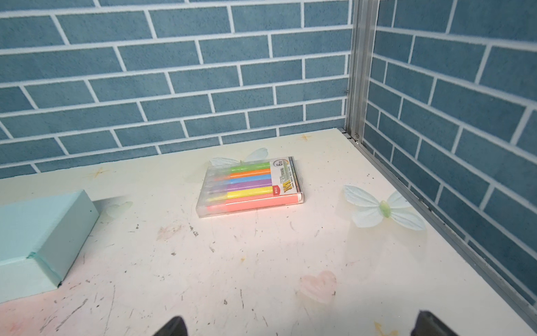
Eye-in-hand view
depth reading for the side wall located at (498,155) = 22.8 centimeters
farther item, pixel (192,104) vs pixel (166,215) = Pixel (192,104)
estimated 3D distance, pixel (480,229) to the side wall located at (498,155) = 9.1 centimeters
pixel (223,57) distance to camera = 46.3 centimeters
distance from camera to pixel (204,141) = 53.1 centimeters
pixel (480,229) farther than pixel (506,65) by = 4.0 centimeters
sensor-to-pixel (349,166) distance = 37.8 centimeters
